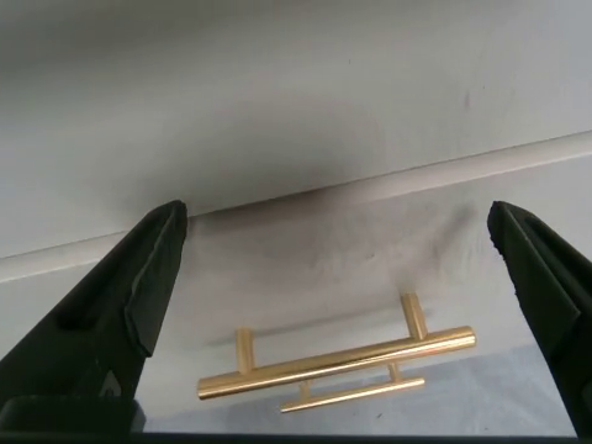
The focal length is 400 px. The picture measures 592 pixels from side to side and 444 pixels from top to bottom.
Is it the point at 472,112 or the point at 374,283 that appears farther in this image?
the point at 374,283

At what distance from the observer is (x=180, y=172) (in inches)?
5.08

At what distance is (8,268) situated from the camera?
151mm

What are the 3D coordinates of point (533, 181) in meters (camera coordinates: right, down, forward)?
(0.087, -0.015, 0.145)

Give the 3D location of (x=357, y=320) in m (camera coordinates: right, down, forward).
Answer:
(0.031, 0.050, 0.205)

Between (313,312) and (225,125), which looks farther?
(313,312)

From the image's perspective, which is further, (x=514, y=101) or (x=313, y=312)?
(x=313, y=312)

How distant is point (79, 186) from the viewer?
12.9 centimetres

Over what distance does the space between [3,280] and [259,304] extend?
3.87 inches

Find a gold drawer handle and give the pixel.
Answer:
(337,363)

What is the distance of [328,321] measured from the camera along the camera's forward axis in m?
0.20

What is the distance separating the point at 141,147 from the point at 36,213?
0.156 ft

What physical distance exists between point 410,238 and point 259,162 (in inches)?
2.77

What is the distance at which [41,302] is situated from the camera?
0.16 metres

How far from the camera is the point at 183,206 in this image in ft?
0.44

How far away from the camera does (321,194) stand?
0.14m

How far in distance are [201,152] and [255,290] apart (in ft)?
0.24

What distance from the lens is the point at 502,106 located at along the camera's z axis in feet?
0.40
